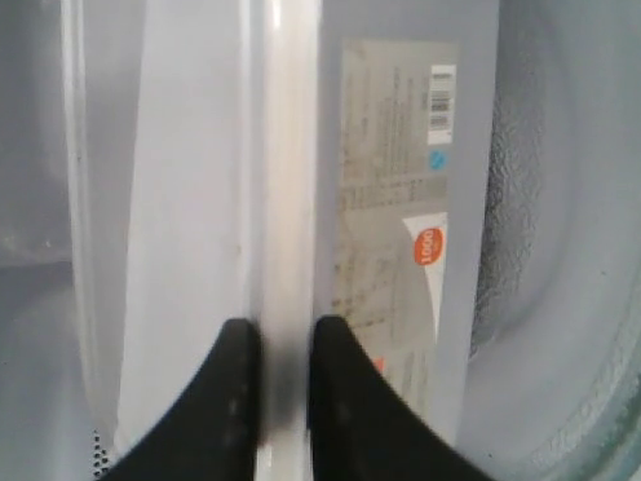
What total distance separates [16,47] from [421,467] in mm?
295

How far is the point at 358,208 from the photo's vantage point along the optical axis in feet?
0.40

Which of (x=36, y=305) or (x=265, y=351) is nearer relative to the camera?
(x=265, y=351)

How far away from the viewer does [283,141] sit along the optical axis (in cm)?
10.4

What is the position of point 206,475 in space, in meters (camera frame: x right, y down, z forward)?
(-0.012, 0.025, 0.071)

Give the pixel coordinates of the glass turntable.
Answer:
(635, 299)

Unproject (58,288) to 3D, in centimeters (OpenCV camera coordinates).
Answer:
(-14.7, 2.7, 35.5)

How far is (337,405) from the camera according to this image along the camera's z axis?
0.290 ft

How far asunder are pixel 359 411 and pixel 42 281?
316 mm

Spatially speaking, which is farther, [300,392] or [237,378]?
[300,392]

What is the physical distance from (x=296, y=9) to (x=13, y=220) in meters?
0.29

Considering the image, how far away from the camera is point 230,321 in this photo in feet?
0.38

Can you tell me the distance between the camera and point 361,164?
0.398 ft

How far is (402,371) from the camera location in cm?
13.9

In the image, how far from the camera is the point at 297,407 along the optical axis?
0.12m

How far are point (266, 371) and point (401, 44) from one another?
0.07 metres

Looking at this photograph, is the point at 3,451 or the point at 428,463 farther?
the point at 3,451

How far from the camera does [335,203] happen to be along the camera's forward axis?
11.9cm
